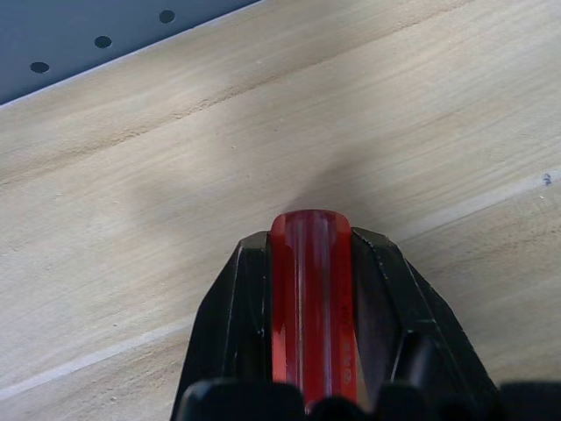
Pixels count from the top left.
Of the pair point column 84, row 103 and point column 212, row 320, the one farther out is point column 84, row 103.
The z-distance from the camera to point column 489, row 147 is 114 mm.
Taking depth into account, point column 30, row 164 and point column 299, row 22 are 111 mm apart.
From the lens, point column 257, row 125 is about 120 mm away.
In the real scene, point column 257, row 125 and point column 84, row 103 are separated by 66 mm, point to point.
The estimated depth of point column 30, row 164 from the camera is 124 mm.
The camera is separated from point column 371, row 394 by 75 mm.
